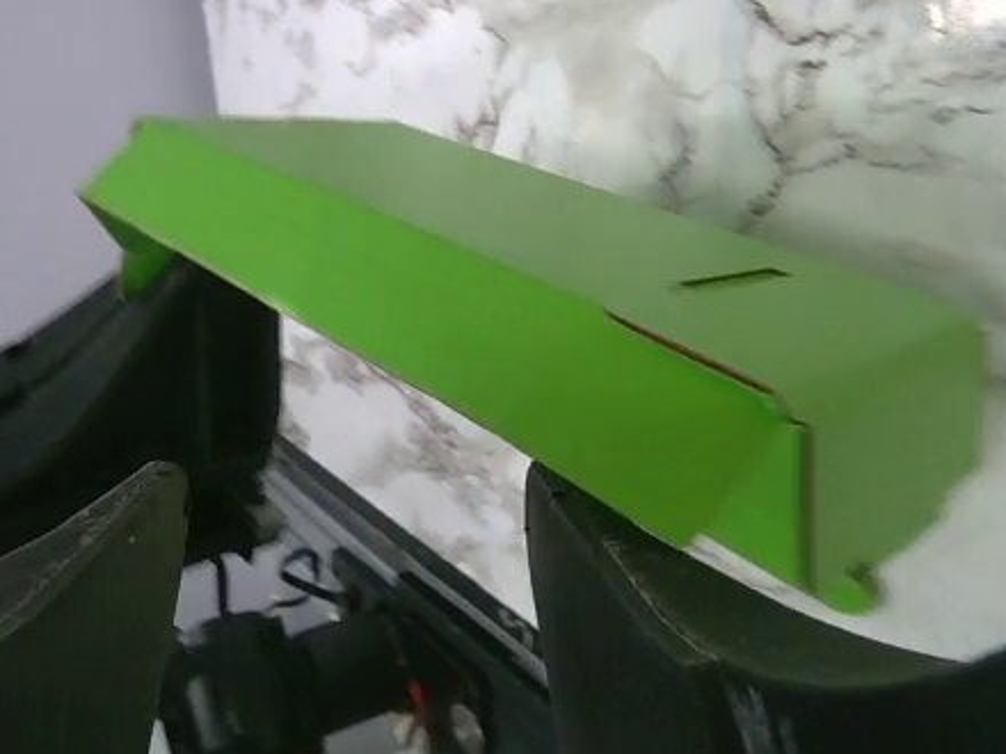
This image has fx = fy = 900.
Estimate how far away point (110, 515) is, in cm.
11.8
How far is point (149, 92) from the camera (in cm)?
69.7
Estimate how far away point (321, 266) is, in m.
0.16
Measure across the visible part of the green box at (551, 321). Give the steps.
Real span ≈ 19.3 cm
Edges: (121, 153), (957, 481)
Span in pixels = √((957 − 121)² + (481 − 153)²) = 898 px
